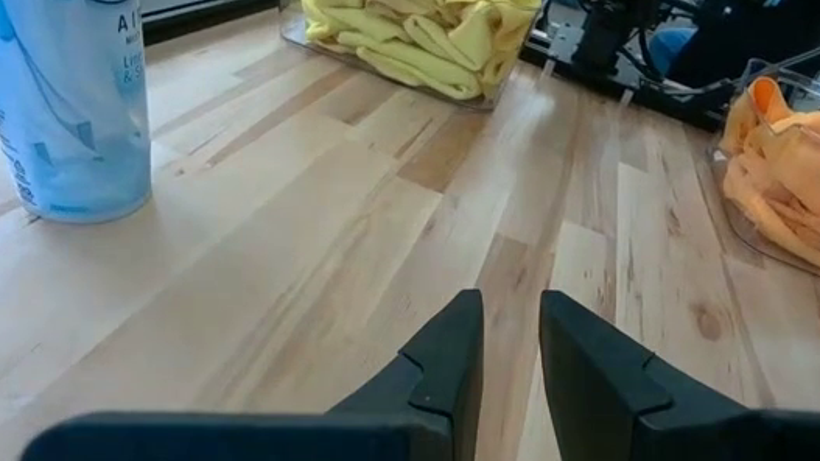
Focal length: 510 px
In the direction the gripper is pointing, how far off is the yellow microfiber towel near [424, 7]?

401 mm

Looking down the gripper's axis, how far ahead of the tips is the orange towel near [811, 159]?

300 mm

Gripper-frame vertical error to the yellow microfiber towel near [424, 7]?

89 mm up

